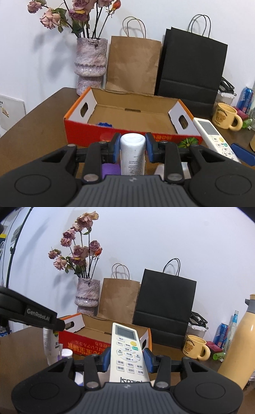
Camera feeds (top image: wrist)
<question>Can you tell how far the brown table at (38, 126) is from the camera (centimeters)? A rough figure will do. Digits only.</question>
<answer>35</answer>
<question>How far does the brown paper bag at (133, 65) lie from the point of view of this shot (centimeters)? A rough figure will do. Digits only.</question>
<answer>56</answer>
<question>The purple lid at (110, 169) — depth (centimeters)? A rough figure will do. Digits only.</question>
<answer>25</answer>
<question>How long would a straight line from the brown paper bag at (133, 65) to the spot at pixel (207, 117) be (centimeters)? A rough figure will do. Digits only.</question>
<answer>39</answer>
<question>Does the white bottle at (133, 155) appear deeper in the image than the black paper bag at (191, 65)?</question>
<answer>no</answer>
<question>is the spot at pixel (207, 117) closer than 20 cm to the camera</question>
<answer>no</answer>
